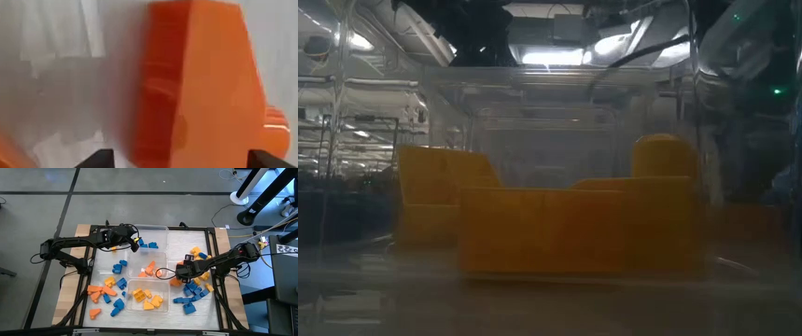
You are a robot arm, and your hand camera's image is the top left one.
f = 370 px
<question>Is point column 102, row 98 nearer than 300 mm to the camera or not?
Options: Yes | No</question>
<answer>Yes</answer>
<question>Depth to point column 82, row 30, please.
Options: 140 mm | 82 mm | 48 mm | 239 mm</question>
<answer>140 mm</answer>
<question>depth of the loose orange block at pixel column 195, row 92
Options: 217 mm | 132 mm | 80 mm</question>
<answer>132 mm</answer>
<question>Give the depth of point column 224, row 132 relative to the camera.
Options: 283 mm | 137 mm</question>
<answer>137 mm</answer>
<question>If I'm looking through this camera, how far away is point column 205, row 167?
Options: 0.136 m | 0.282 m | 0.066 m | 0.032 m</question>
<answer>0.136 m</answer>
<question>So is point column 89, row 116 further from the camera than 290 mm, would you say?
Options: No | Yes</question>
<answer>No</answer>
